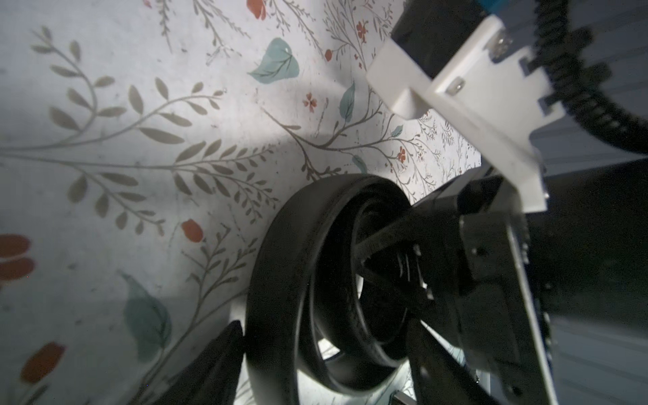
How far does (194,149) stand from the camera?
3.59 inches

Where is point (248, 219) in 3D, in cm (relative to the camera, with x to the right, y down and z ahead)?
(-3.6, 0.7, 10.8)

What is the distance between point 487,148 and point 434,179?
229mm

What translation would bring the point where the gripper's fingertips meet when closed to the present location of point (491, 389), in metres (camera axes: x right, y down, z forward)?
(0.071, 0.024, 0.001)

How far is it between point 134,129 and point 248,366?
0.094 metres

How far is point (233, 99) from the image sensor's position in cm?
10.3

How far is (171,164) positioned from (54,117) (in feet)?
0.098

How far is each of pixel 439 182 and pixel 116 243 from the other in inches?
12.82

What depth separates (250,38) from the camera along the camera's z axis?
0.109m

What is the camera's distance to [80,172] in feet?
0.224

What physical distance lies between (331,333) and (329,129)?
112 millimetres

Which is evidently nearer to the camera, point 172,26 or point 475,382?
point 475,382

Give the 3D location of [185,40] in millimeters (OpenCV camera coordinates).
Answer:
(-54, -60, 89)

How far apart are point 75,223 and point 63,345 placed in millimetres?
33

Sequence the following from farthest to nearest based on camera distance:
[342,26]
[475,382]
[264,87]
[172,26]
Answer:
[342,26] → [264,87] → [172,26] → [475,382]

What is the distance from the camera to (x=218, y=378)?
73 mm

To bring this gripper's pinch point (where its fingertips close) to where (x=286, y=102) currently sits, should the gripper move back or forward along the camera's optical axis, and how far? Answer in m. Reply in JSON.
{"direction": "forward", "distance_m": 0.029}

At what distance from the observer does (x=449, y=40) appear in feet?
0.293

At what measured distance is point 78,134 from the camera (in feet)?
0.224

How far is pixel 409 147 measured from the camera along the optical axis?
0.790 ft

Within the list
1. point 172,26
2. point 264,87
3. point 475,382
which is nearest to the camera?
point 475,382

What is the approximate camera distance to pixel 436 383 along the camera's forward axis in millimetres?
71

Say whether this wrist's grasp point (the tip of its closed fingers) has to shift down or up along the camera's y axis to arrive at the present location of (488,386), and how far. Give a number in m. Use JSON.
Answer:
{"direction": "down", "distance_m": 0.019}

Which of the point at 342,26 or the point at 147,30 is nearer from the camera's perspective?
the point at 147,30

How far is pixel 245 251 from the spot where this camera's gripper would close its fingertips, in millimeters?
48

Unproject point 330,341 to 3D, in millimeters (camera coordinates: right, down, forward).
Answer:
(3, 65, 114)

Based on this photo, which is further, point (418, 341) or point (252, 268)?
point (252, 268)
